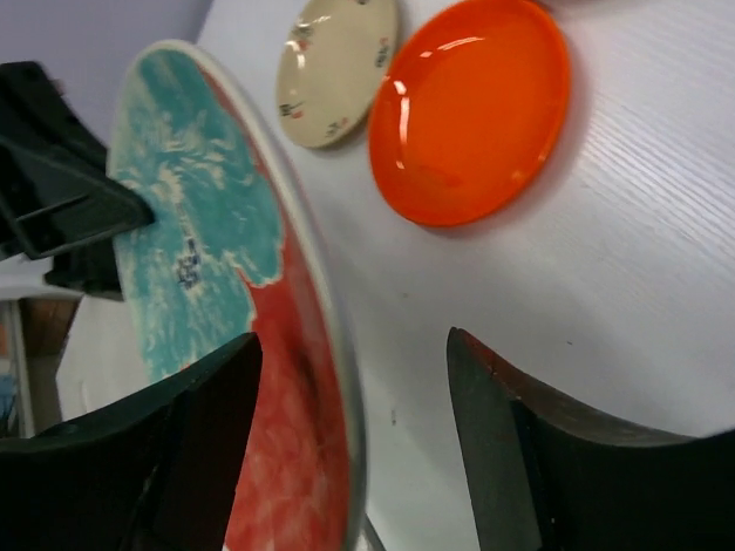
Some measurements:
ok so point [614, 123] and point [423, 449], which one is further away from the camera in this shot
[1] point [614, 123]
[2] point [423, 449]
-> [2]
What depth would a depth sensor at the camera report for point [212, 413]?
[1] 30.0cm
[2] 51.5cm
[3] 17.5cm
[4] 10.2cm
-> [4]
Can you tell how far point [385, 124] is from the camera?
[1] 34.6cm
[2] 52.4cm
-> [1]
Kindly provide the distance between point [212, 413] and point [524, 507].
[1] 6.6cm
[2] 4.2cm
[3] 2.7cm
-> [1]
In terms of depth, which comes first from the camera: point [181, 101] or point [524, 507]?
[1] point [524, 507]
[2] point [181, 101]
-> [1]
